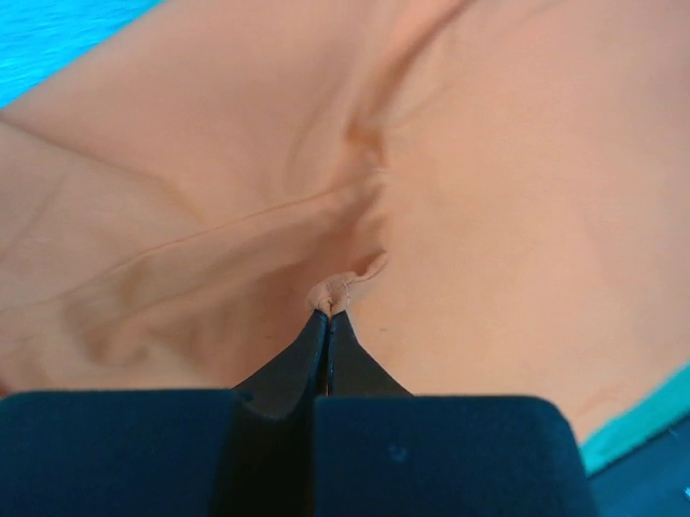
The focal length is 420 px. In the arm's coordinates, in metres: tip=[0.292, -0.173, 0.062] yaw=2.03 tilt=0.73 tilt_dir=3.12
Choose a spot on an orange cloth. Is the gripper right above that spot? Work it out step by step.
Orange cloth: at (480, 156)
Spot straight below the gripper: (300, 287)
Offset right in the image ~ 0.091 m
Offset up in the image ~ 0.055 m
Image right, in the arm's axes = (cos(yaw), sin(yaw)) = (cos(2.03), sin(2.03)) = (-0.443, 0.896)
Image up, in the arm's axes = (-sin(yaw), cos(yaw)) = (-0.896, -0.443)
Move = offset right * image right + offset up * image up = 0.091 * (-0.443, 0.896) + 0.055 * (-0.896, -0.443) = (-0.090, 0.057) m
Goal = tip + move = (0.292, -0.173) + (-0.090, 0.057) = (0.202, -0.116) m
Length of the move = sqrt((-0.090)**2 + 0.057**2) = 0.107 m
Lined up (within 0.02 m)? 0.107 >= 0.02, so no
